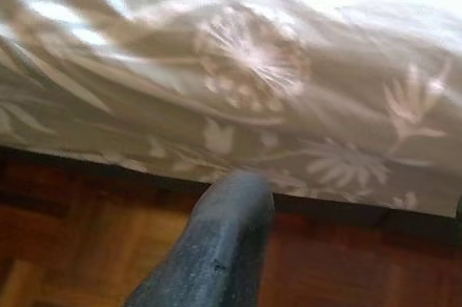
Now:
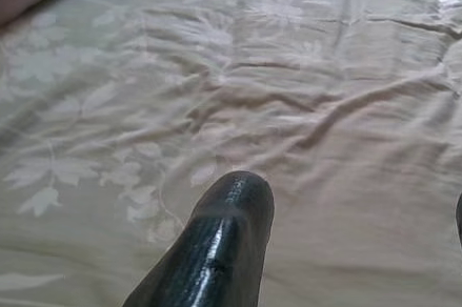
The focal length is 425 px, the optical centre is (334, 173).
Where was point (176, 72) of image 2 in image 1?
out of view
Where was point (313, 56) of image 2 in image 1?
out of view
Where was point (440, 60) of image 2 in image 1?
out of view
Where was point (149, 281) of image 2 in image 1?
on the gripper
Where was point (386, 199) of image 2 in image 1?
out of view
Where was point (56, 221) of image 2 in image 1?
out of view
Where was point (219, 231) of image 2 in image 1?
on the gripper
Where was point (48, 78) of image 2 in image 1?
out of view
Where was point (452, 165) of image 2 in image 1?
out of view
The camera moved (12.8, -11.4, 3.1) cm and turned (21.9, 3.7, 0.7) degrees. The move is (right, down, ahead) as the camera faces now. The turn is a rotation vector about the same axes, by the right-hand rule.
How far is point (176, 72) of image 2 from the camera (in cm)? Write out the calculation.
Same point in image 1: out of view, so can't triangulate
Depth by eye: about 49.8 cm
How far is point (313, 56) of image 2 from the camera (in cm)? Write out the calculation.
Same point in image 1: out of view, so can't triangulate
Depth by eye: about 54.5 cm
